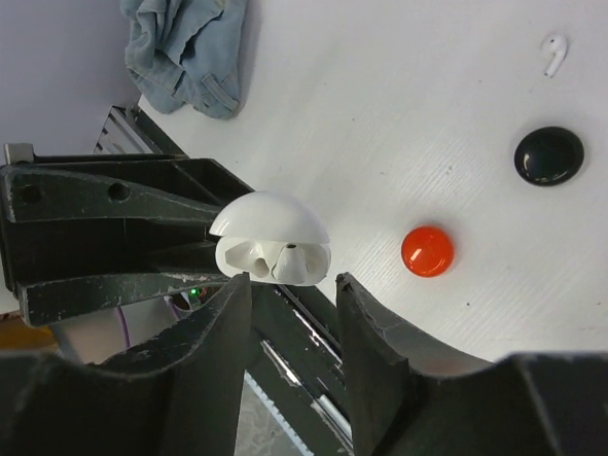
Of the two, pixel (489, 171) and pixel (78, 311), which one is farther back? pixel (489, 171)
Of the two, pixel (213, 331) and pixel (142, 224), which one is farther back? pixel (142, 224)
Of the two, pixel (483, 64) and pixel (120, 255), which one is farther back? pixel (483, 64)
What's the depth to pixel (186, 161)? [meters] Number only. 0.214
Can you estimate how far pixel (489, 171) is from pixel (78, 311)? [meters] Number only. 0.340
